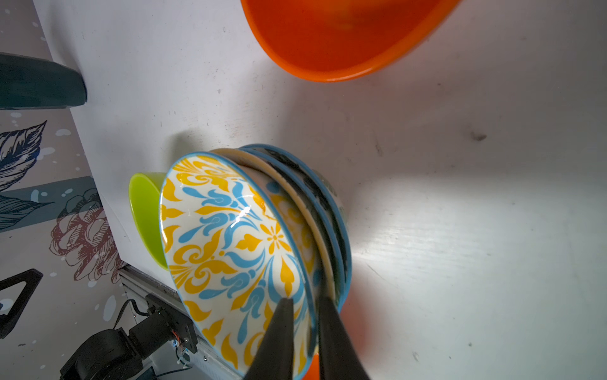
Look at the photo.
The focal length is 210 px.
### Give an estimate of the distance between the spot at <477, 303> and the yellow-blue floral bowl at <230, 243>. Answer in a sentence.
The yellow-blue floral bowl at <230, 243> lies at a distance from the spot at <477, 303> of about 17.2 centimetres.

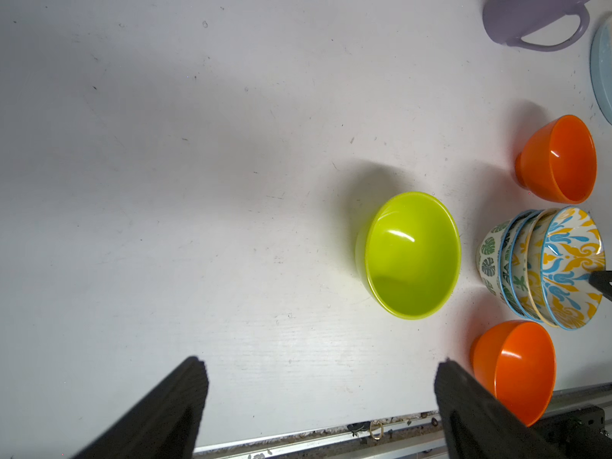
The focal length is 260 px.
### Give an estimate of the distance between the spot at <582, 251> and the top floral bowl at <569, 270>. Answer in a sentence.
The top floral bowl at <569, 270> lies at a distance from the spot at <582, 251> of about 2.4 centimetres.

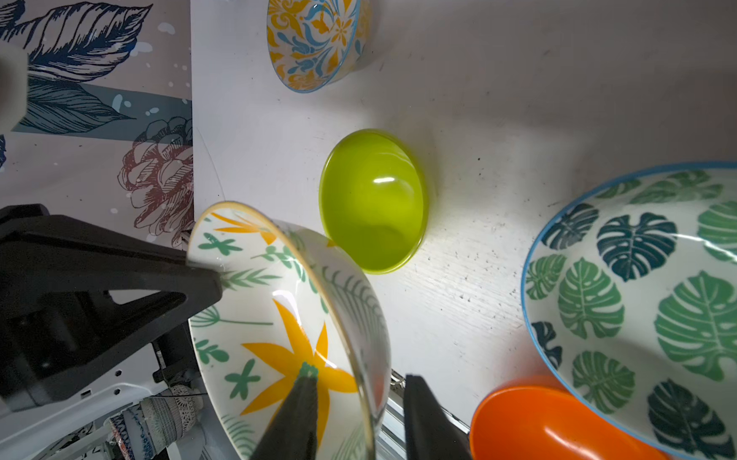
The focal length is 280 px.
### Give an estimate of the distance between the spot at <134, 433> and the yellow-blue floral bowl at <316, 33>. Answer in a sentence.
The yellow-blue floral bowl at <316, 33> lies at a distance from the spot at <134, 433> of about 77.3 centimetres.

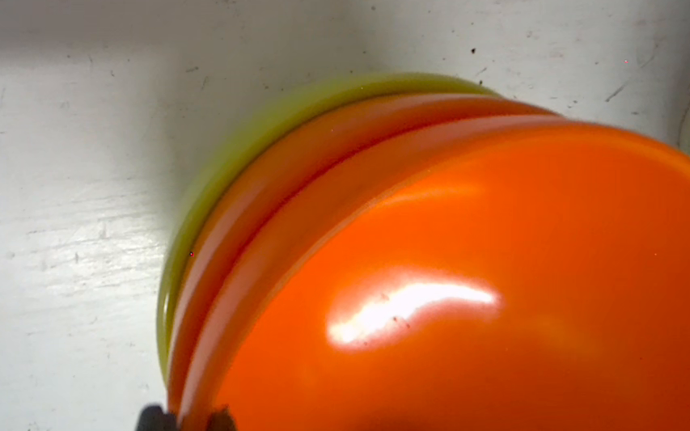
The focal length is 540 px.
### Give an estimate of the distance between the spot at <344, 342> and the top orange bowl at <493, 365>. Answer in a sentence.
The top orange bowl at <493, 365> lies at a distance from the spot at <344, 342> of about 3.5 centimetres.

